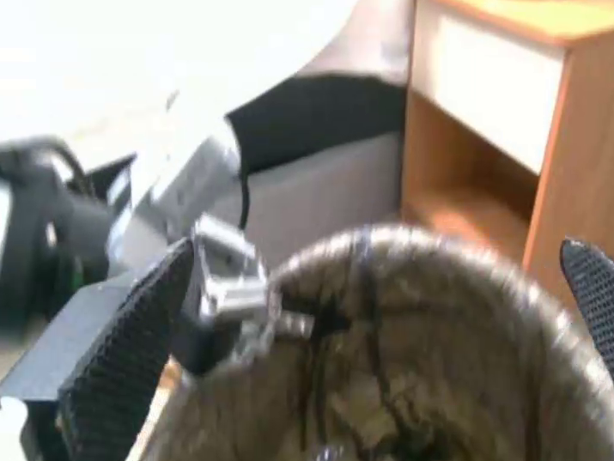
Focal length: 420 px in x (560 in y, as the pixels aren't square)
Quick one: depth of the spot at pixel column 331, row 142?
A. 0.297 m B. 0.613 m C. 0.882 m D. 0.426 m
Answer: C
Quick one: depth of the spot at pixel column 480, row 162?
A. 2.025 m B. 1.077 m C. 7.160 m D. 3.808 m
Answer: B
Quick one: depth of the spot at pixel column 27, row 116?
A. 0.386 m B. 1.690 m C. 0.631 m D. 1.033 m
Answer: C
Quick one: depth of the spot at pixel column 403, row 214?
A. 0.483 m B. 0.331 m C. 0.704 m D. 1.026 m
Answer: D
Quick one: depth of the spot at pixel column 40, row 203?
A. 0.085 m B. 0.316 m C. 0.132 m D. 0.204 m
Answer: D
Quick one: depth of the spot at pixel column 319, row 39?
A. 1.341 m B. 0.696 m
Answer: B
